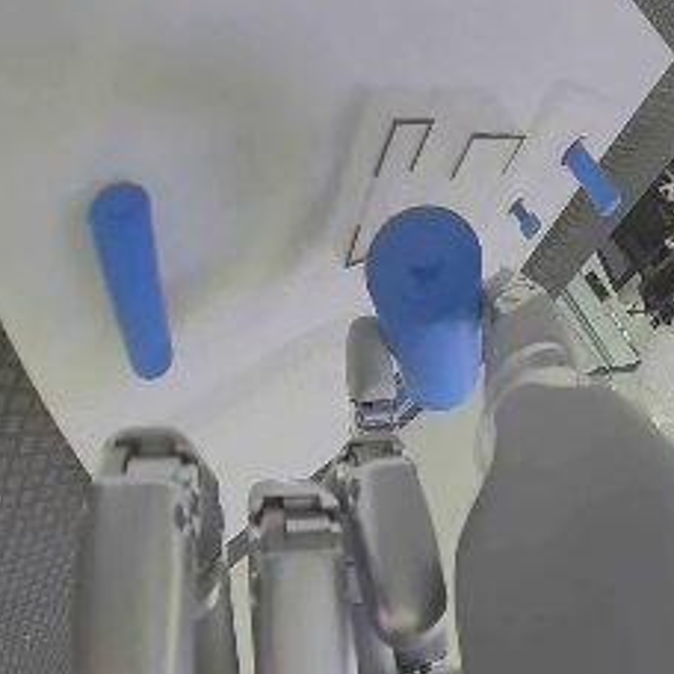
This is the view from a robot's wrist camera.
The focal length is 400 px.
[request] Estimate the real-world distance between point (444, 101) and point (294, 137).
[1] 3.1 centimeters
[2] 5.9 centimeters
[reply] 2
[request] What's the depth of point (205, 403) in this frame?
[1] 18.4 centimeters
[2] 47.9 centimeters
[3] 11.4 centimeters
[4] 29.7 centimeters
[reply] 1
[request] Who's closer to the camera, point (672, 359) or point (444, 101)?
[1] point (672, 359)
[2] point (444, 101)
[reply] 2
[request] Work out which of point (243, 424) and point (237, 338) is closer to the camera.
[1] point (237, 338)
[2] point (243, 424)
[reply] 1
